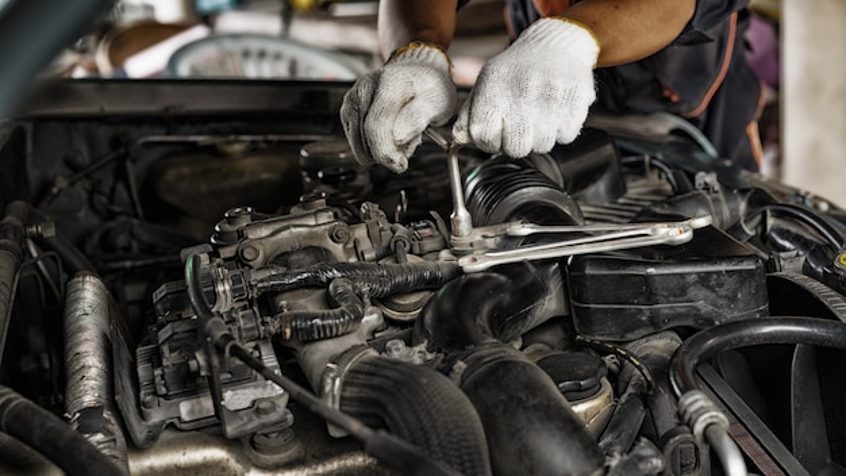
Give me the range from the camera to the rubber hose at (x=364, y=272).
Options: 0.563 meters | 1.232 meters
1.232 meters
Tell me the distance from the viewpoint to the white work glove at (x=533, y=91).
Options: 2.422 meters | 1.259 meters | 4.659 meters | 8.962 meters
1.259 meters
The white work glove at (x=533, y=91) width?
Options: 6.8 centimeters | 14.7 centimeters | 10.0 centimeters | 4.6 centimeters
10.0 centimeters
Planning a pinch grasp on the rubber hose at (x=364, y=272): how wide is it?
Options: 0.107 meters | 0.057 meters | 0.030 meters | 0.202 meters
0.030 meters
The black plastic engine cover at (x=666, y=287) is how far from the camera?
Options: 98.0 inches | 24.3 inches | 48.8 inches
48.8 inches
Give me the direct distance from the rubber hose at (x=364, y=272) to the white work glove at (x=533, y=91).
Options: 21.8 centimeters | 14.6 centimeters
21.8 centimeters
